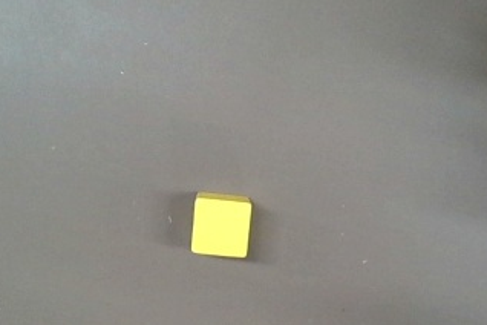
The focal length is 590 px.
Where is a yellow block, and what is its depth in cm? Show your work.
Location: (222, 216)
Edge pixels: (218, 254), (224, 195)
Apparent size = √((224 - 218)² + (254 - 195)²) = 59 px
True size ≈ 5.2 cm
Distance = focal length × true size / apparent size = 590 × 5.2 / 59 = 52.0 cm
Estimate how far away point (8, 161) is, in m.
0.561
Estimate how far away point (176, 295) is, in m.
0.583
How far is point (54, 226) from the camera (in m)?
0.571
